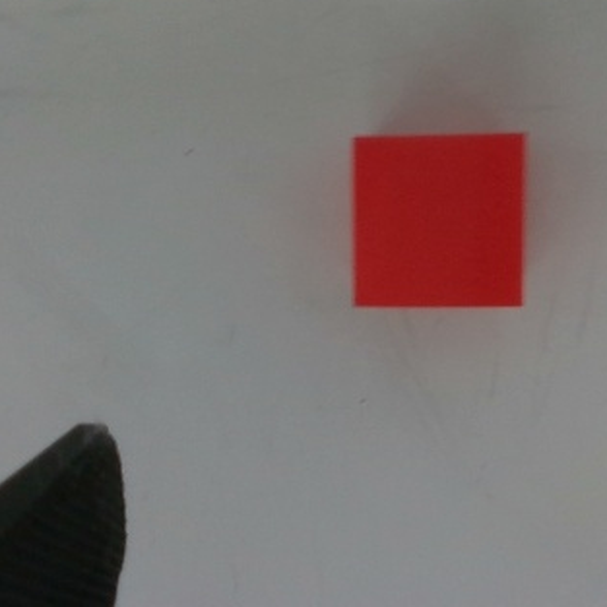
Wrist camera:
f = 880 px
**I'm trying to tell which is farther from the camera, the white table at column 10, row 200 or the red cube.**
white table

